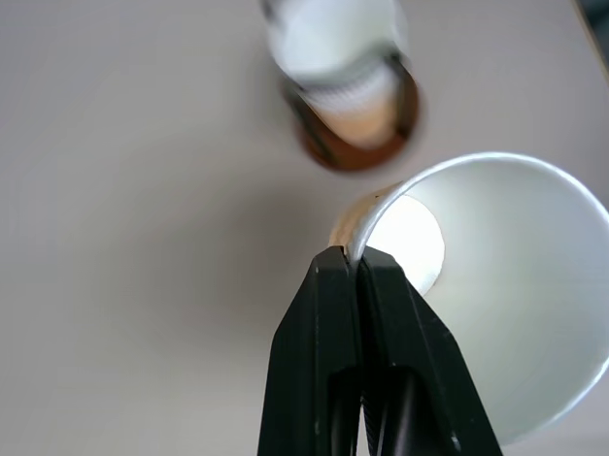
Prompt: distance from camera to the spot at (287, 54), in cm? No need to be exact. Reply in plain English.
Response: 21 centimetres, roughly.

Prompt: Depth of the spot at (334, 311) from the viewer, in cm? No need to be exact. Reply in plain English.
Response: Roughly 7 centimetres from the viewpoint.

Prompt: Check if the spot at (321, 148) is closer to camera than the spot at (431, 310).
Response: no

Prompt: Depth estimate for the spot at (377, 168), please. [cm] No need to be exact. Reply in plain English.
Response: Estimated at 31 centimetres.

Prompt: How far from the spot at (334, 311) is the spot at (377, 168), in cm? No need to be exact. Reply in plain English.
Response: About 25 centimetres.

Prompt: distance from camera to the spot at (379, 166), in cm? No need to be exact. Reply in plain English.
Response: Roughly 31 centimetres from the viewpoint.

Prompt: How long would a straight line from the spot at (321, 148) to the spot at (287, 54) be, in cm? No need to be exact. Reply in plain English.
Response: Best guess: 11 centimetres.

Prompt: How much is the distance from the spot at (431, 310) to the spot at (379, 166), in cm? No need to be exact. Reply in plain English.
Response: Roughly 25 centimetres.

